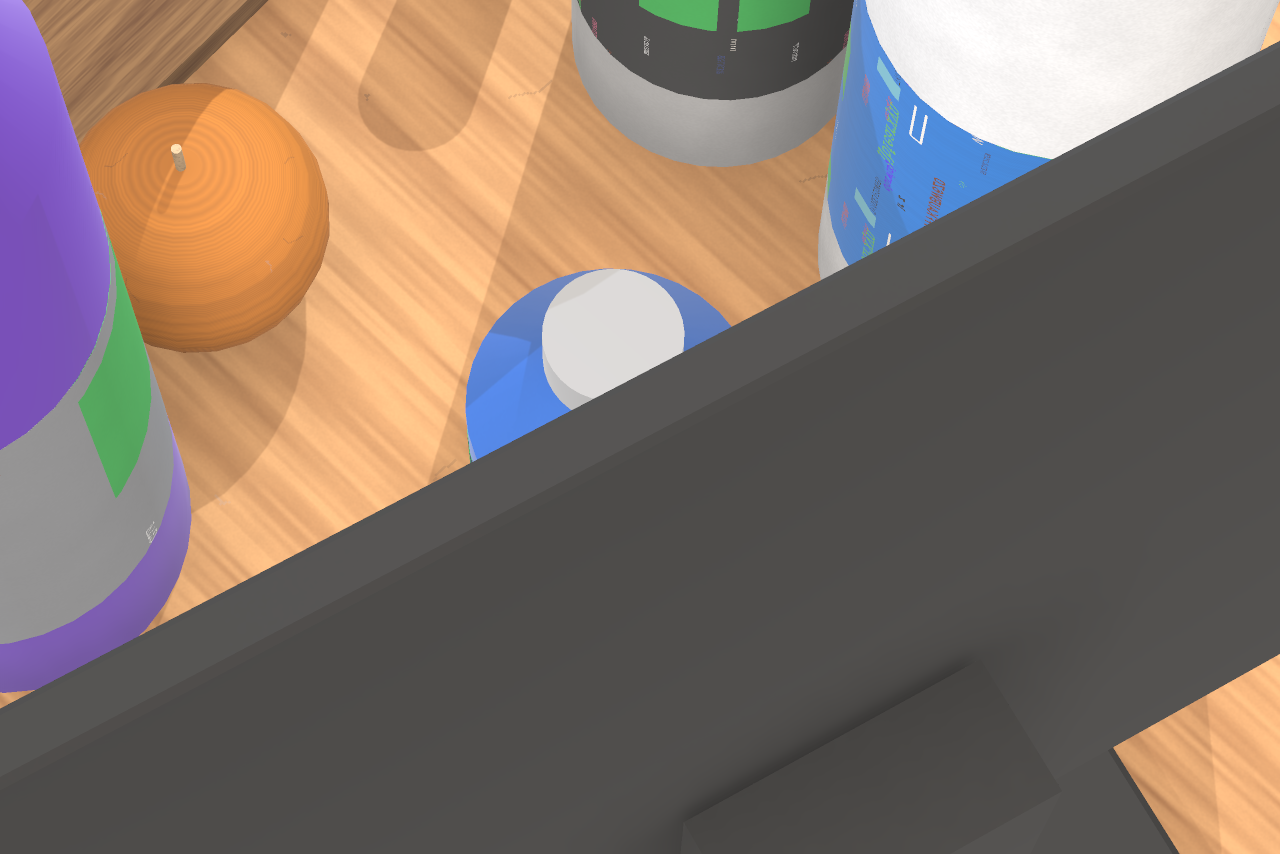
Q: Depth of point (130, 323) from the viewer (cm)?
A: 75.3 cm or so.
Q: Tell which is farther away: point (0, 757) or point (838, 202).
A: The farther one is point (838, 202).
Q: Quick one: depth of point (704, 107) (cm)?
A: 86.7 cm or so.
Q: Please tell me the depth of point (1258, 32) as seen from the camera. Measure in cm.
A: It's 71.3 cm away.
Q: depth of point (481, 628)
Measure in cm.
A: 40.8 cm from the camera.
Q: Can you estimate how far point (838, 202) is from point (1258, 32) (cm)?
A: It's about 14.7 cm.
Q: How far does the camera sit from point (175, 159) (cm)?
A: Around 82.5 cm.
Q: How much distance lies between point (481, 628) and point (130, 323), point to point (cm)?
A: Straight line: 36.0 cm.
